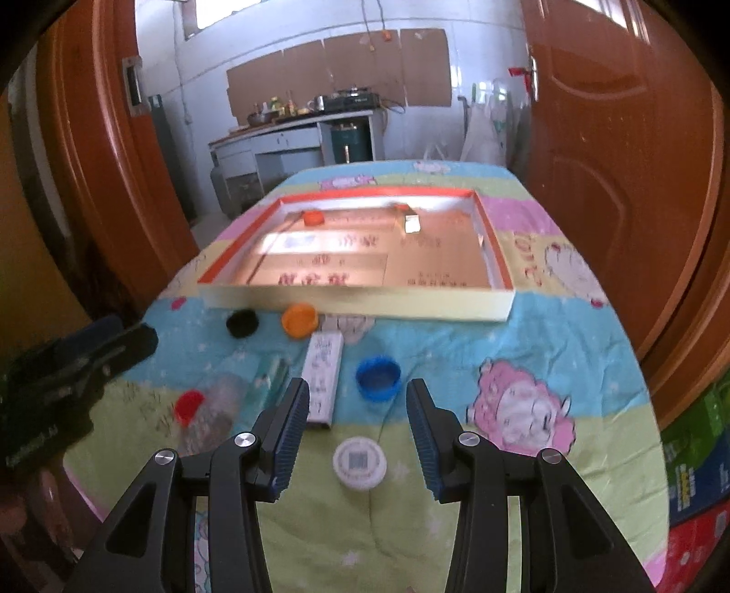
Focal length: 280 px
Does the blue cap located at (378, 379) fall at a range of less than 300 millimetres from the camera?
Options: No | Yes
Yes

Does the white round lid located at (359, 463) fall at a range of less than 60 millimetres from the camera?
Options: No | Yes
No

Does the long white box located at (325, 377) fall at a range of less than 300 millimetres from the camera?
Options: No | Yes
Yes

